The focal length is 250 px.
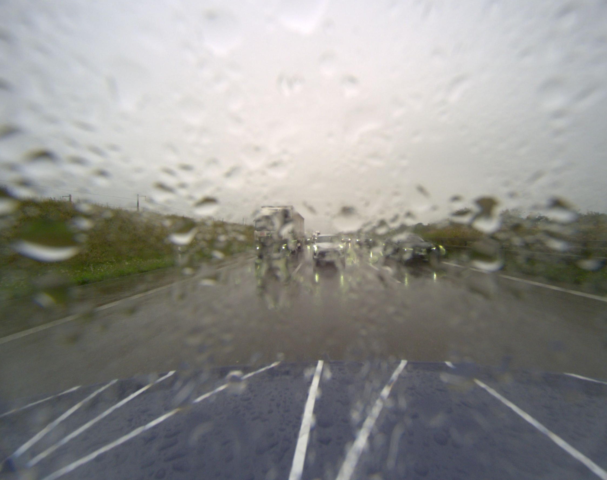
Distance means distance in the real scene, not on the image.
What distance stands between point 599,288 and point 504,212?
8679 centimetres

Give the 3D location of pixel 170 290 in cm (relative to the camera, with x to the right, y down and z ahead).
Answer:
(-432, 165, 850)

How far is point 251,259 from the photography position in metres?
17.9

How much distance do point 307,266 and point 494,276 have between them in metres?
8.17

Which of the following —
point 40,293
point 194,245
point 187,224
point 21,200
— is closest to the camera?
point 40,293

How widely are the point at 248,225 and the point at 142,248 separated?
136ft

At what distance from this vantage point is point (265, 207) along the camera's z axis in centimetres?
2061

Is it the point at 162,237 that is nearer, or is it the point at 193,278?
the point at 193,278

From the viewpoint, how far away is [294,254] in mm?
22056

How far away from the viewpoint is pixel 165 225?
25.4 meters

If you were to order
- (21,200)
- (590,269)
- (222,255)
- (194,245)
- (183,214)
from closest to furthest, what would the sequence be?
(590,269), (21,200), (222,255), (194,245), (183,214)

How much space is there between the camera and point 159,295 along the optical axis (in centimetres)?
773

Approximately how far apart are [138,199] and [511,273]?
55.2 m

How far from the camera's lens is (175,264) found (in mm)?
15616

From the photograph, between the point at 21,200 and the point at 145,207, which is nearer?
the point at 21,200

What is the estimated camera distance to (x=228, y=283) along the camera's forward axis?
9276 millimetres

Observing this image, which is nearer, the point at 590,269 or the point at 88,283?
the point at 590,269

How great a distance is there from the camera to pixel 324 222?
14.2m

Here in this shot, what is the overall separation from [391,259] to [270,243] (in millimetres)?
8267

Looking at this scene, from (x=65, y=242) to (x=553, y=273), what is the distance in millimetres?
20480

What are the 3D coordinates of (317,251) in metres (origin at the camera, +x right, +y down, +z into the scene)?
(0.83, 0.63, 13.66)

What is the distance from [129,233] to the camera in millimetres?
19872

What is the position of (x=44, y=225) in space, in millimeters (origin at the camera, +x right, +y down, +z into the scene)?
(-14085, -817, 14665)
